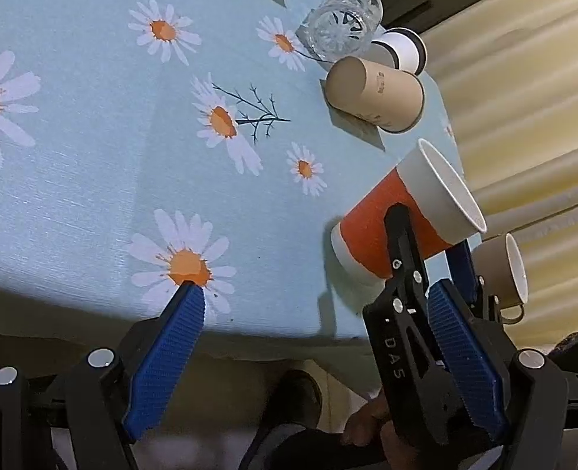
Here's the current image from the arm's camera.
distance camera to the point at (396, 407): 15.9 cm
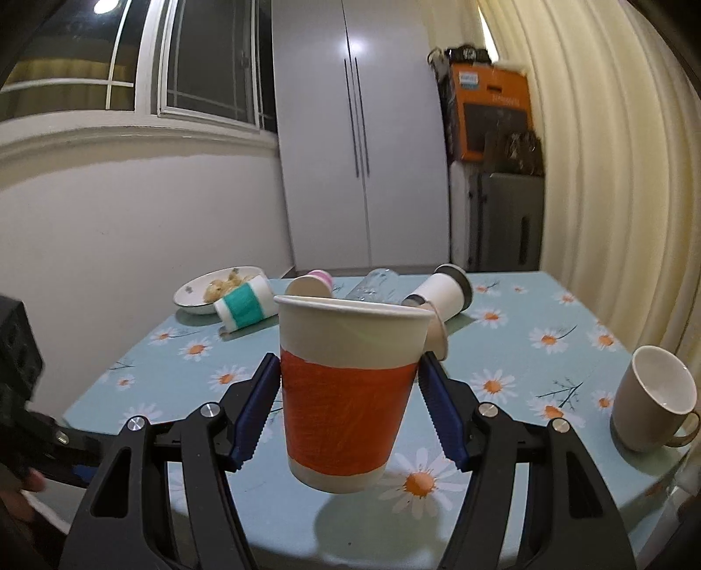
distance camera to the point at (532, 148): 87.2 cm
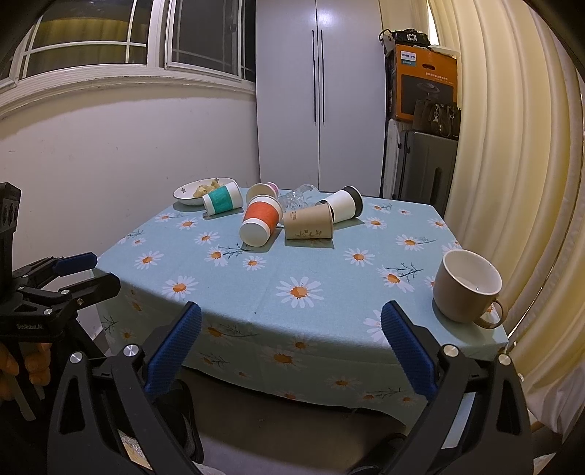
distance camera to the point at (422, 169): 105.2 cm
